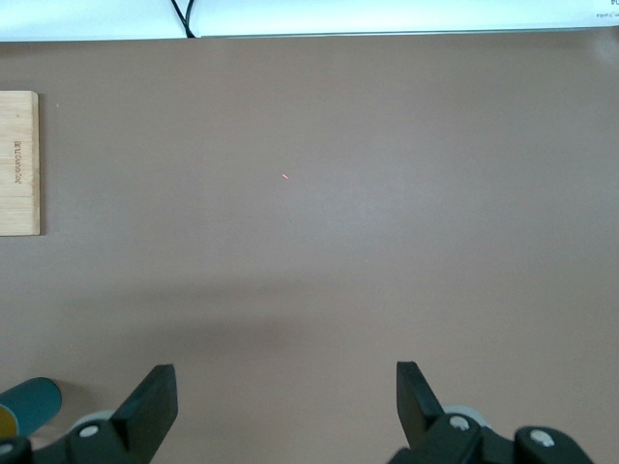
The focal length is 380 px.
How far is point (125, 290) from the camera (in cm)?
62.4
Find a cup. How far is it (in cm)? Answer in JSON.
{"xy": [24, 406], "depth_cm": 54.5}
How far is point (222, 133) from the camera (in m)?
0.626
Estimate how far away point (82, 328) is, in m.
0.623
